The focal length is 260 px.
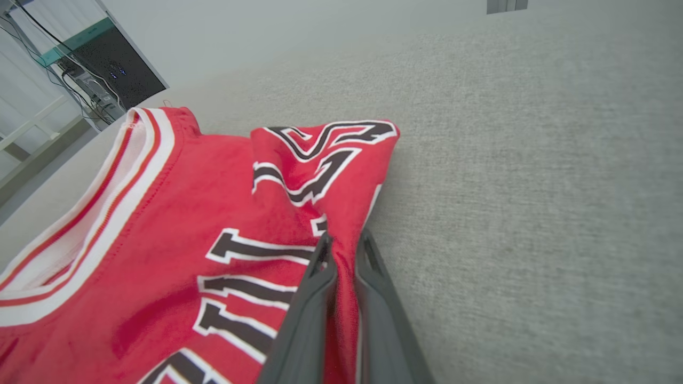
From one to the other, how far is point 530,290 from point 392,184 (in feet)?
0.227

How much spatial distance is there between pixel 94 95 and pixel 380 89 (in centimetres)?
206.4

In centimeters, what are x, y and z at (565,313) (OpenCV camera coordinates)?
(6.9, 3.1, 7.8)

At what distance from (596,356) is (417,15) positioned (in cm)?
61.1

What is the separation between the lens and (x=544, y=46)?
0.543 feet

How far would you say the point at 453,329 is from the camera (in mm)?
85

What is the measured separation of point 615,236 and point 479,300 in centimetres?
5.1

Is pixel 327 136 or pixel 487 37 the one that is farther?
pixel 487 37

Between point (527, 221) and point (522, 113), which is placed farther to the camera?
point (522, 113)

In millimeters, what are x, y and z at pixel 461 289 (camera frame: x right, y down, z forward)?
(42, 27, 91)

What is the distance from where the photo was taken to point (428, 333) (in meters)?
0.087

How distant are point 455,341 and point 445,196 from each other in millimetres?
59

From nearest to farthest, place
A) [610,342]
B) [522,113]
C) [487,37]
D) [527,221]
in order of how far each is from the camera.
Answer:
[610,342], [527,221], [522,113], [487,37]

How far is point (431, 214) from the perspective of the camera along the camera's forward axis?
4.40 inches

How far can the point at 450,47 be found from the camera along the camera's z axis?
0.205m

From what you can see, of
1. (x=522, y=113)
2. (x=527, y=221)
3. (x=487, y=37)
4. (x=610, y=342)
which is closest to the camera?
(x=610, y=342)

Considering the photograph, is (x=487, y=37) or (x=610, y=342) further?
(x=487, y=37)

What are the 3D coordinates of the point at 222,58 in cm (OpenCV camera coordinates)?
(-33.0, -42.9, 72.6)

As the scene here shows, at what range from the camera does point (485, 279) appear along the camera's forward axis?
9.1cm

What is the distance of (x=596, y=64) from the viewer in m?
0.139

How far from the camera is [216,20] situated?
2.112ft

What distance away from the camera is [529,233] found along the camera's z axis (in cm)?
9.5

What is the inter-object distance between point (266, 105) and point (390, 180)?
173 millimetres
